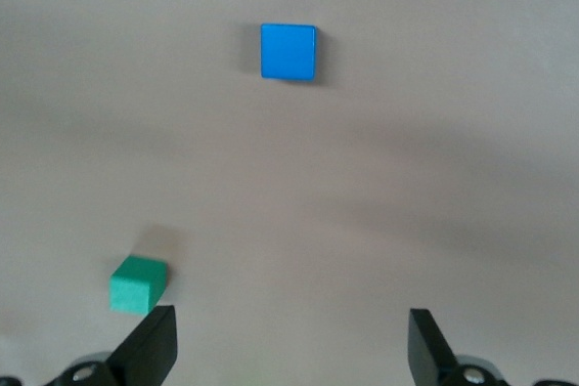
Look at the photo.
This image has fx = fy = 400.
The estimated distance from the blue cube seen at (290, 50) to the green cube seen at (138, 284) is 328 millimeters.
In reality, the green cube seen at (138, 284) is 65 millimeters wide.
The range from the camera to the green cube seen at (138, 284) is 471 millimeters.
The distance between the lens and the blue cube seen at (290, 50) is 364 millimeters.
